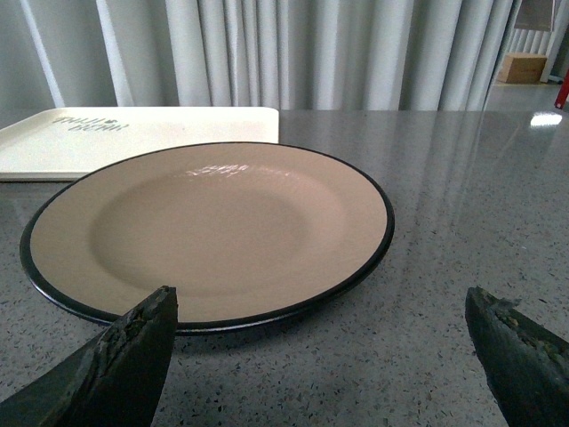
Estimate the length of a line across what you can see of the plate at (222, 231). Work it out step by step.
Real span ≈ 20.6 cm
Opposite edges: (20, 257), (394, 219)
Span in the image = √((394 − 20)² + (257 − 219)²) = 376 px
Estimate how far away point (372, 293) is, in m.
0.229
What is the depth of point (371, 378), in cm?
17.5
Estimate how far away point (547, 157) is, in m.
0.447
